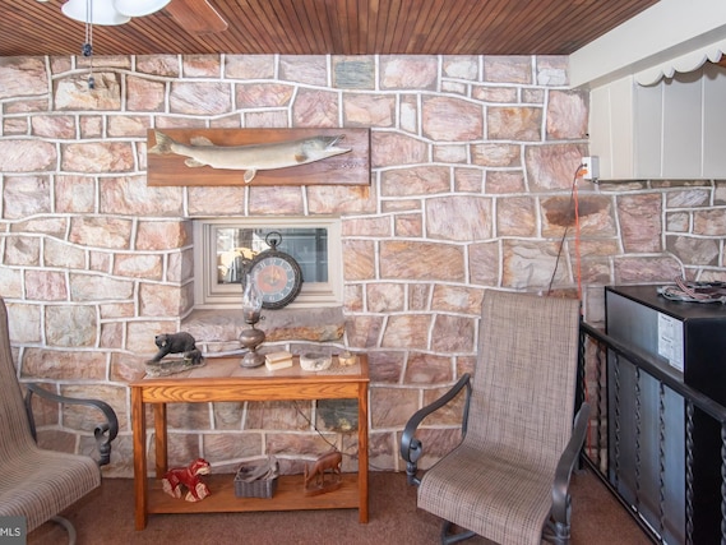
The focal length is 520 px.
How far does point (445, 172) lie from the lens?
277 cm

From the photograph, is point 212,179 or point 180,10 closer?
point 180,10

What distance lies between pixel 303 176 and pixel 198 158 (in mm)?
544

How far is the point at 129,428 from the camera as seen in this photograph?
9.09 ft

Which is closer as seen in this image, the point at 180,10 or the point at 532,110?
the point at 180,10

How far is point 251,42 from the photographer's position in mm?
2487

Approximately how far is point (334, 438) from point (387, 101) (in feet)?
5.96

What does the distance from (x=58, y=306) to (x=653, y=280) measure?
10.5 feet

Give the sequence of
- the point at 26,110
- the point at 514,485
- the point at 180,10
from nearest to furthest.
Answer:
1. the point at 180,10
2. the point at 514,485
3. the point at 26,110

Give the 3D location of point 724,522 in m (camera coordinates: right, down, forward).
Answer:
(1.07, 0.74, 1.59)

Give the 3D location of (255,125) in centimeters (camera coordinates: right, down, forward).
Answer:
(-56, -77, 272)

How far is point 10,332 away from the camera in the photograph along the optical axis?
8.93 ft

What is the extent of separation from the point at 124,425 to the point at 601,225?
2.78m

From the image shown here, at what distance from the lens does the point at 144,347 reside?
108 inches

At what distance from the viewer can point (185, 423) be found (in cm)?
277

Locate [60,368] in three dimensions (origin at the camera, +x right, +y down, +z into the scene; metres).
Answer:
(-1.62, 0.51, 2.74)

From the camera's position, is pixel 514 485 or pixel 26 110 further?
pixel 26 110

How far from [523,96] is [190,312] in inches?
84.9

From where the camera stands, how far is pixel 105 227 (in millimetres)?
2700

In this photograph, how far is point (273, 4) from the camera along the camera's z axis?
2015 mm

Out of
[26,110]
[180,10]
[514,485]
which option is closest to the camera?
[180,10]

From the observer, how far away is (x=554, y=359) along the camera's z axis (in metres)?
2.36

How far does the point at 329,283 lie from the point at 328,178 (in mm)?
665
